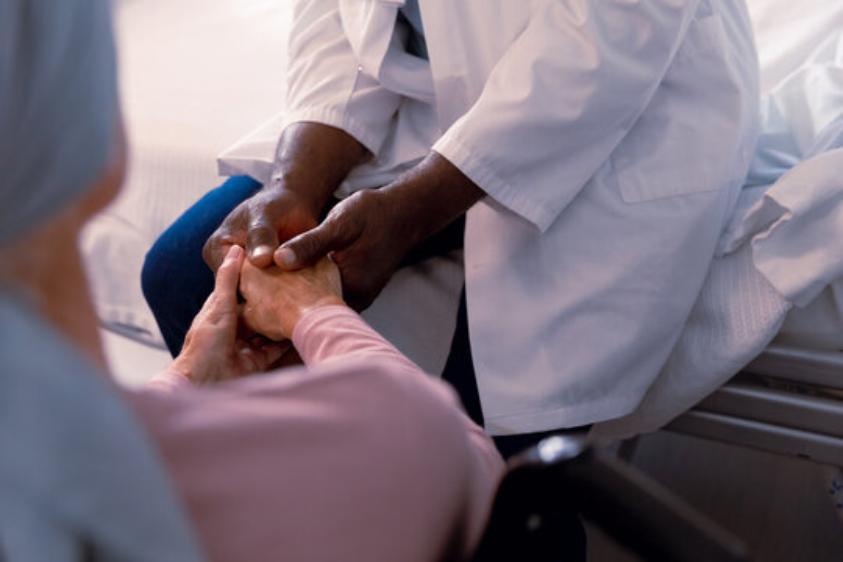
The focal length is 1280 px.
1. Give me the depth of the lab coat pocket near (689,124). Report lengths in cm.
approximately 121.5 centimetres
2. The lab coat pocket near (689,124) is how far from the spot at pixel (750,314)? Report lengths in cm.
approximately 18.9 centimetres
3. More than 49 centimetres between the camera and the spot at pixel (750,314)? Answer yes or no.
yes
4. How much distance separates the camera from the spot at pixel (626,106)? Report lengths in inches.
approximately 46.7 inches
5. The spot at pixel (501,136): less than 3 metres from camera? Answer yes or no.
yes
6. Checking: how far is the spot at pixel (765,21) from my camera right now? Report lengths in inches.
approximately 62.5 inches
